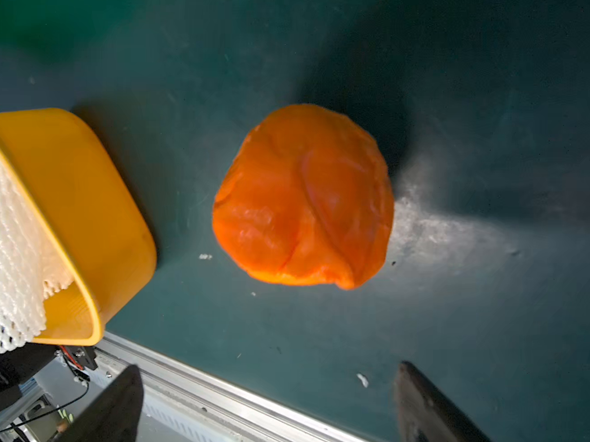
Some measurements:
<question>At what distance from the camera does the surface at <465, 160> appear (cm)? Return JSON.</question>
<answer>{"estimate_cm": 13}</answer>
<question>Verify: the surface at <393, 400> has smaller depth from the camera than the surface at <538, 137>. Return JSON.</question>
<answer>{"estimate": false}</answer>
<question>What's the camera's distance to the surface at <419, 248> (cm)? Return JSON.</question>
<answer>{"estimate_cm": 15}</answer>
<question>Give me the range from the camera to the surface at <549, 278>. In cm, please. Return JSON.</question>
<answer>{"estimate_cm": 13}</answer>
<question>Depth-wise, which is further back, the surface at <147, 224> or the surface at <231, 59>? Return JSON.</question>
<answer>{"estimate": "surface at <147, 224>"}</answer>
